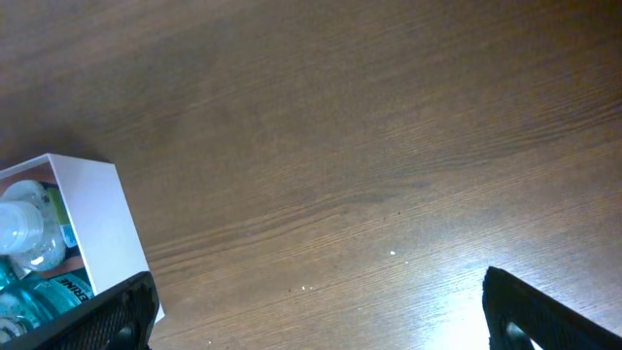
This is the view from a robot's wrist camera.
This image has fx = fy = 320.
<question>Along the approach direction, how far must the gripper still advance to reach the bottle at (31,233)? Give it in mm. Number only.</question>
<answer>139</answer>
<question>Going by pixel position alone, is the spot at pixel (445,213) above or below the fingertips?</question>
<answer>above</answer>
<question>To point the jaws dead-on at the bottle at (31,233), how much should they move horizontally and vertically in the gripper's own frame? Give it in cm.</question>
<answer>left 23, down 8</answer>
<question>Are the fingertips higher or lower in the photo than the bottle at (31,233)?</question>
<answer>lower</answer>
